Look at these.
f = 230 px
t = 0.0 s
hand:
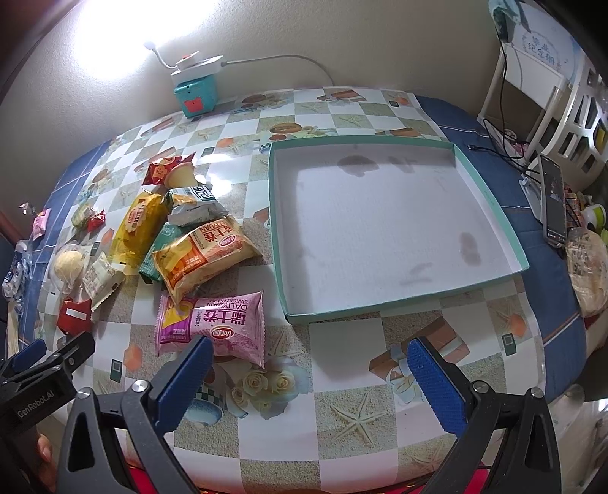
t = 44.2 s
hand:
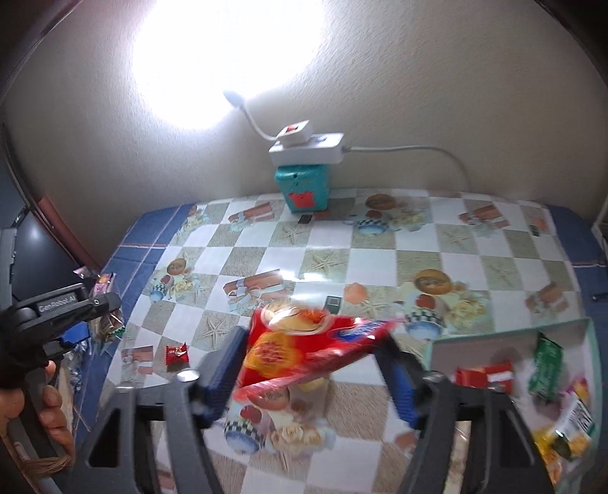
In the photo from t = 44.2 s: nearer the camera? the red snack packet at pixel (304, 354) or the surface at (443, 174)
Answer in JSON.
{"estimate": "red snack packet at pixel (304, 354)"}
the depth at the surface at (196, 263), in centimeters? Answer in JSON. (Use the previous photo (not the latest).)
{"estimate_cm": 18.0}
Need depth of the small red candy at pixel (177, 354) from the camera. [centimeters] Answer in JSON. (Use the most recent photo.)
{"estimate_cm": 26.8}
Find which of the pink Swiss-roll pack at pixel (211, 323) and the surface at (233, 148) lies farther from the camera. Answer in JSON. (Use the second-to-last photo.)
{"estimate": "surface at (233, 148)"}
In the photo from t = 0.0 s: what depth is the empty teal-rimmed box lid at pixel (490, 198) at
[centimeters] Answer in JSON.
{"estimate_cm": 24.0}
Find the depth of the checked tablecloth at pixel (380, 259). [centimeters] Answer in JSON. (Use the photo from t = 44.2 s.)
{"estimate_cm": 31.3}
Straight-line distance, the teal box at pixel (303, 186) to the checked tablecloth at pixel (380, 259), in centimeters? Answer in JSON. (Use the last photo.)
{"estimate_cm": 16.4}
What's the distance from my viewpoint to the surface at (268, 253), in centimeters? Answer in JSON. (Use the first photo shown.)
{"estimate_cm": 23.7}
